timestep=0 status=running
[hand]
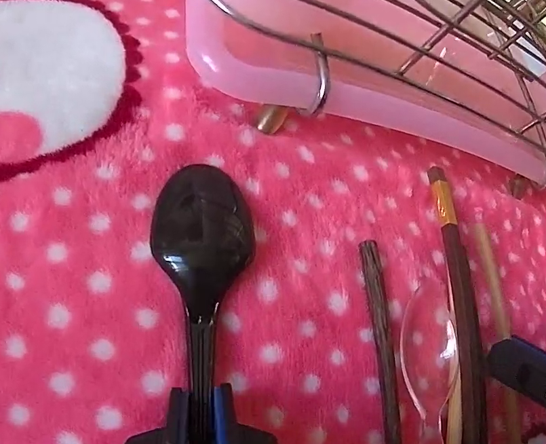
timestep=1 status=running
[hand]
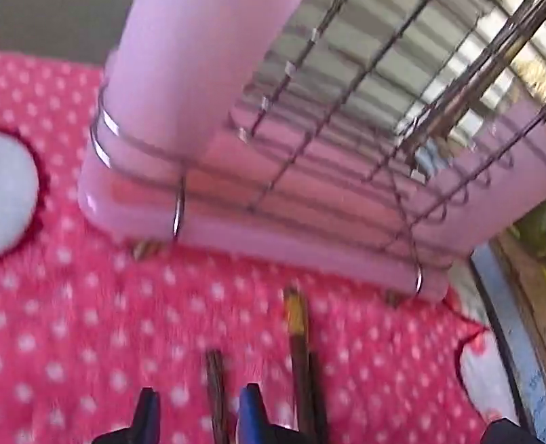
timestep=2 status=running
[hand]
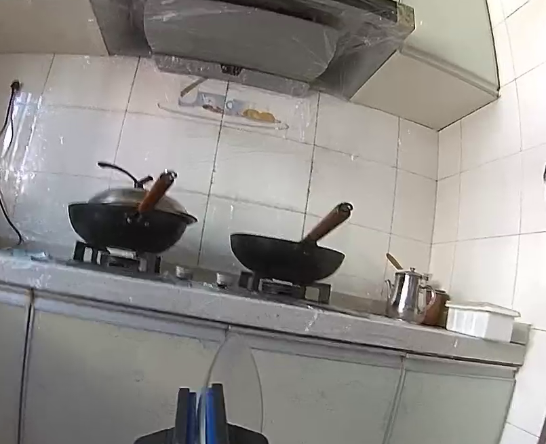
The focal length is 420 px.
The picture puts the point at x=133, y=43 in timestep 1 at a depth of 15cm.
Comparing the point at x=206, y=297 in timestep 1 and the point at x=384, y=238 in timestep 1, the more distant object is the point at x=384, y=238 in timestep 1.
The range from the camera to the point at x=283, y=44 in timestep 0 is 15cm.
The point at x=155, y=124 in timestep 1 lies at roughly 17cm from the camera.
